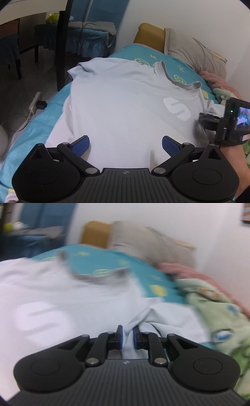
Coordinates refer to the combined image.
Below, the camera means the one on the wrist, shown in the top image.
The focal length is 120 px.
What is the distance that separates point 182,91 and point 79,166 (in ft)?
1.332

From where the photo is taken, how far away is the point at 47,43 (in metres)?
0.755

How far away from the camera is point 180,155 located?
2.92 inches

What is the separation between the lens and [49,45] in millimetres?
766

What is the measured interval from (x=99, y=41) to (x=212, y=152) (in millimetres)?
868

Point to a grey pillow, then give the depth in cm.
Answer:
(195,51), 71.3 cm

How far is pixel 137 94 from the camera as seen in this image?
11.35 inches

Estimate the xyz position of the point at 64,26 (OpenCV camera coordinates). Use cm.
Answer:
(-32.5, -42.8, 42.9)

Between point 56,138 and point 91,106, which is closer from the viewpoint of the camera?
point 56,138

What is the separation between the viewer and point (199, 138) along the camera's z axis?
250 mm

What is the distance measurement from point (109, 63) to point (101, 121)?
0.694ft

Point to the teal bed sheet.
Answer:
(136, 53)

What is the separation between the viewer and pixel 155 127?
0.763 ft

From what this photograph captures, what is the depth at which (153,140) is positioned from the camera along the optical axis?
0.212 m

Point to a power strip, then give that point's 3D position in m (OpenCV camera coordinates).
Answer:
(34, 103), at (-0.584, -0.027, 0.569)

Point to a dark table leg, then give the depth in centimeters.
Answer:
(61, 47), 52.9 centimeters

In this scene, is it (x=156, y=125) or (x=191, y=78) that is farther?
(x=191, y=78)

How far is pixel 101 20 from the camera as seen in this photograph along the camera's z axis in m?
0.886

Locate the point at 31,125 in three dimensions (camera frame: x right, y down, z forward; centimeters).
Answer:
(-18.5, 3.6, 17.0)

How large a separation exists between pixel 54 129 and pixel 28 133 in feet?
0.231

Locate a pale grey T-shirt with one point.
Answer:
(125, 106)
